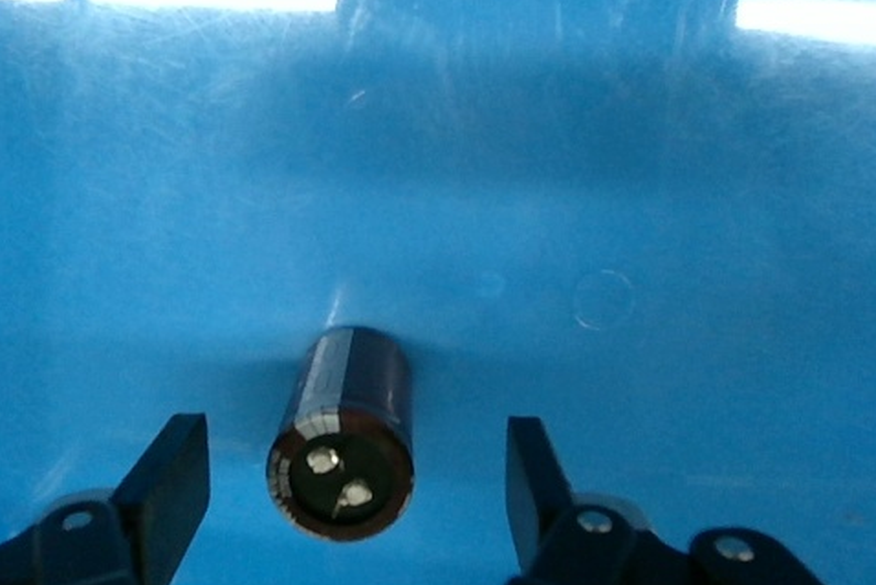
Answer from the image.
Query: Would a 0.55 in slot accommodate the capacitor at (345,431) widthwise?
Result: no
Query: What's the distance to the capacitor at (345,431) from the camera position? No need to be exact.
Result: About 14 cm from the camera.
